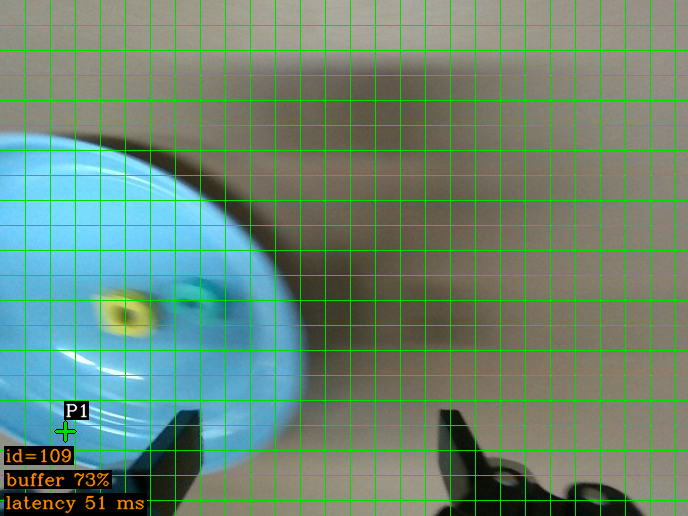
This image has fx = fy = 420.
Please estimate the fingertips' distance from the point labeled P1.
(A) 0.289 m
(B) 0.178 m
B
